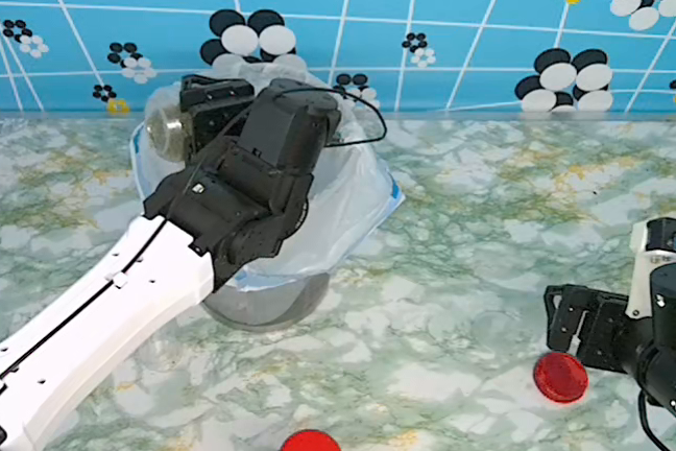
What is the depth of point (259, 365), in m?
0.961
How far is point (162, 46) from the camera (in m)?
1.167
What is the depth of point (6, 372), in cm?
45.8
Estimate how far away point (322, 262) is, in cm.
85.9
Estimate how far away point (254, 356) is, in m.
0.968
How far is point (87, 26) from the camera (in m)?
1.148
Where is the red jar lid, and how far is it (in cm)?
(563, 379), 92.9 cm
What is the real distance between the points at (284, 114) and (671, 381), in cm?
37.1
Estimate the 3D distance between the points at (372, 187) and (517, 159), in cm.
41.1
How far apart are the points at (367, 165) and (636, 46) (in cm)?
57.4
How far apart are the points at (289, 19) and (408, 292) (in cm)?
43.4
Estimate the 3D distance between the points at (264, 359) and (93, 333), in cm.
50.4
